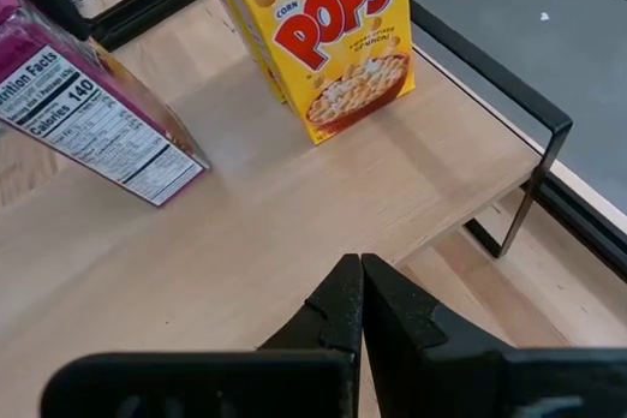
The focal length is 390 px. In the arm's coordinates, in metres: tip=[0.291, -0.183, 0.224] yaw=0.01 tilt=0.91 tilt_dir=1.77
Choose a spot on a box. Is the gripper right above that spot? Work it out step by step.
Box: at (67, 89)
Going straight down, the gripper lands at: (389, 333)
Gap right in the picture ≈ -0.121 m
Gap up in the picture ≈ 0.085 m
Picture right, in the arm's axes = (cos(yaw), sin(yaw)) = (cos(0.01), sin(0.01)) = (1.000, 0.010)
Picture up, in the arm's axes = (-sin(yaw), cos(yaw)) = (-0.010, 1.000)
Move = gap right × picture right + gap up × picture up = -0.121 × (1.000, 0.010) + 0.085 × (-0.010, 1.000) = (-0.122, 0.084) m
New position = tip + move = (0.291, -0.183) + (-0.122, 0.084) = (0.169, -0.099) m
Length of the move = √((-0.122)² + 0.084²) = 0.148 m
Lined up (within 0.02 m)? 0.148 ≥ 0.02, so no
